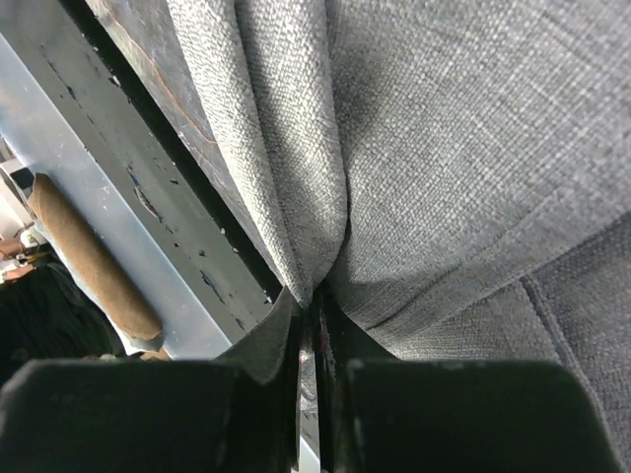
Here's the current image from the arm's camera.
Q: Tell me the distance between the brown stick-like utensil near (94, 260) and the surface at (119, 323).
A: 8.8 cm
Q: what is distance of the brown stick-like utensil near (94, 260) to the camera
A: 48.3 cm
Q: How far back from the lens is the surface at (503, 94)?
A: 6.7 cm
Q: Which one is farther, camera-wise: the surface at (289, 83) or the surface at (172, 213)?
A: the surface at (172, 213)
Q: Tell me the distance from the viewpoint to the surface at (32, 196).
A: 47.4 cm
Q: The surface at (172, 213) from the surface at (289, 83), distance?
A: 17.1 cm
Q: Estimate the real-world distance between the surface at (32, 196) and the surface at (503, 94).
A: 56.0 cm
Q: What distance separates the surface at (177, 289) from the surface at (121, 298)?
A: 20.6 cm
